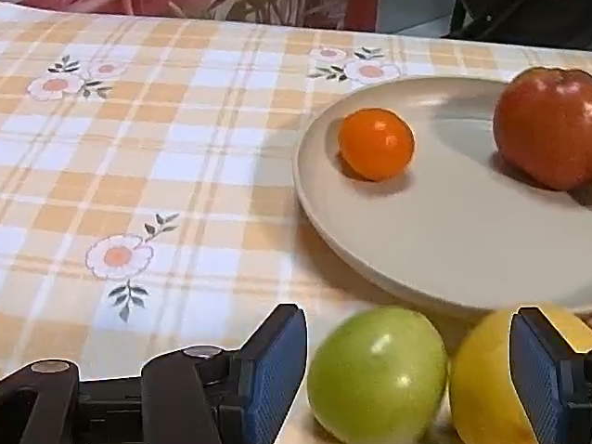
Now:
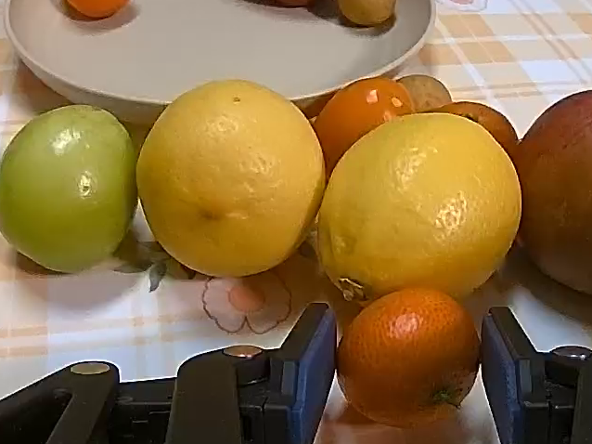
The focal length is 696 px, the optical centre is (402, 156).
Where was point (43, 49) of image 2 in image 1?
[327, 211]
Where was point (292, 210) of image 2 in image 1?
hidden
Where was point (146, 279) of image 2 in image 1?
out of view
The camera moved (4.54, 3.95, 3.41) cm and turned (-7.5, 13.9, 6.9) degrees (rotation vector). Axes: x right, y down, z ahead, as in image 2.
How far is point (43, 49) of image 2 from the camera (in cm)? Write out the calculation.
In image 1: (327, 211)
Lens distortion: too large to triangulate
Depth ≈ 26.8 cm
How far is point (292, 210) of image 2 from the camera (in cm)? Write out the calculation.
In image 1: hidden, so can't triangulate
Depth ≈ 18.4 cm
